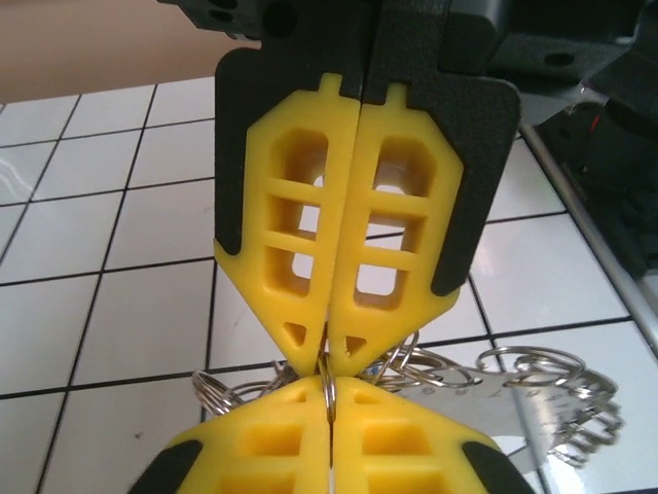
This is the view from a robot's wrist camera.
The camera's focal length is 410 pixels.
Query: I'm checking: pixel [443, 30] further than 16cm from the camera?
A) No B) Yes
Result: A
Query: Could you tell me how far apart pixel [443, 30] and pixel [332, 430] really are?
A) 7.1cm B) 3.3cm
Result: A
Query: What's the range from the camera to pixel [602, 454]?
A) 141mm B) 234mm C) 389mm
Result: B
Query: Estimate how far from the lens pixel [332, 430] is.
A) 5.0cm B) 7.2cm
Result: B
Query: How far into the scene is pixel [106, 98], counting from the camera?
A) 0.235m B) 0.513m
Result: B
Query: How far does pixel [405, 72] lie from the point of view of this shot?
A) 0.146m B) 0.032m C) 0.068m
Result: C
